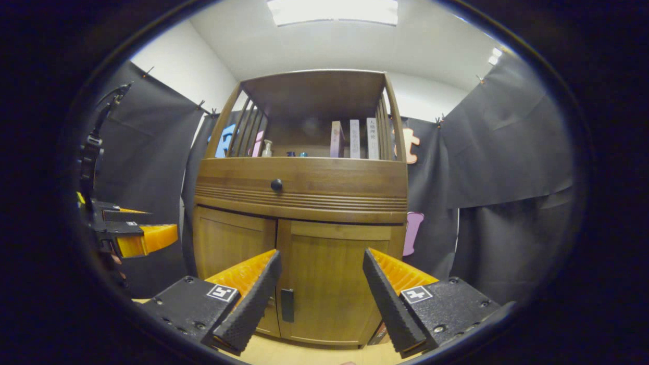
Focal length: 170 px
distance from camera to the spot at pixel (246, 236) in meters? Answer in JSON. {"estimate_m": 0.346}
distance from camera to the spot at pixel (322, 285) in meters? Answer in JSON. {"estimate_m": 0.305}
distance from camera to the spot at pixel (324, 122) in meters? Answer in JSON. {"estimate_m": 0.816}
